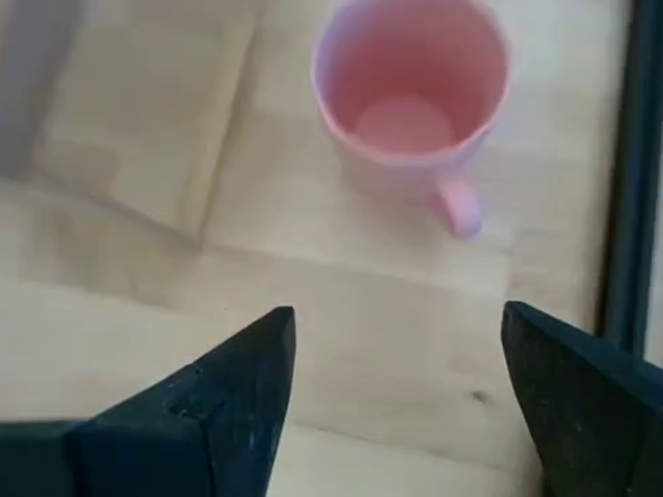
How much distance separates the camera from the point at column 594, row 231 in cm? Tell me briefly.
Estimated at 25.9 cm.
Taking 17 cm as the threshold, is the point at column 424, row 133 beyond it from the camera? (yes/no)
yes
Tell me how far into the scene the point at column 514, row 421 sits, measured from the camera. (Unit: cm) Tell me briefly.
Depth: 24.8 cm.
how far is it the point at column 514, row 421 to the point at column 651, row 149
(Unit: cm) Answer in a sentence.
The distance is about 18.0 cm.
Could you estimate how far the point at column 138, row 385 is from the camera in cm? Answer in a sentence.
The depth is 28.4 cm.
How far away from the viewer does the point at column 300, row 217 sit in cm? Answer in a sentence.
I'd say 28.8 cm.
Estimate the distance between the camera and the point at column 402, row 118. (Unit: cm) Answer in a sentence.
It's 28.3 cm away.
